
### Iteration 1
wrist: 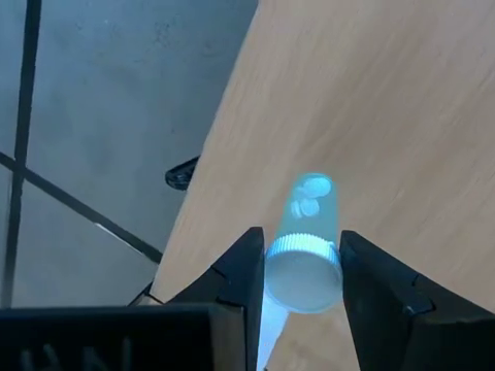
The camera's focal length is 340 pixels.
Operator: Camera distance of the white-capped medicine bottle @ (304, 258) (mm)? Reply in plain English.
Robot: Around 92 mm.

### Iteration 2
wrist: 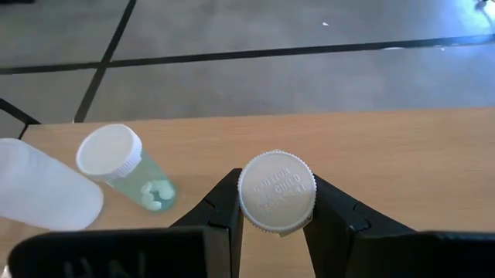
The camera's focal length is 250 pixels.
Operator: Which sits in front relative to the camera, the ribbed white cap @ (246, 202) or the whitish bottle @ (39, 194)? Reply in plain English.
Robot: Going with the ribbed white cap.
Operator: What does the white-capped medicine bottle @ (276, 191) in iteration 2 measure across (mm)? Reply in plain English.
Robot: 26 mm
